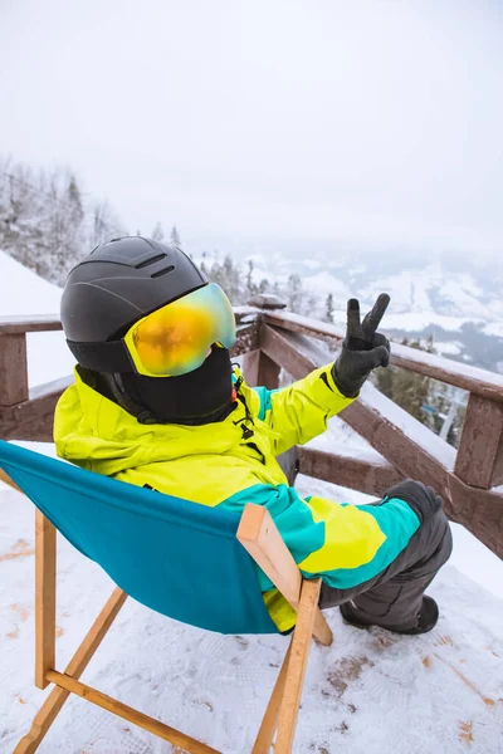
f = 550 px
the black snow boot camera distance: 1.25 m
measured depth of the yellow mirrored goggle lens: 0.86 m
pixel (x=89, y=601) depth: 1.30 m
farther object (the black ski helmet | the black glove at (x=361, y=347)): the black glove
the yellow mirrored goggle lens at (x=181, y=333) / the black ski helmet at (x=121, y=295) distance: 0.12 m
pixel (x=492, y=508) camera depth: 1.29 m
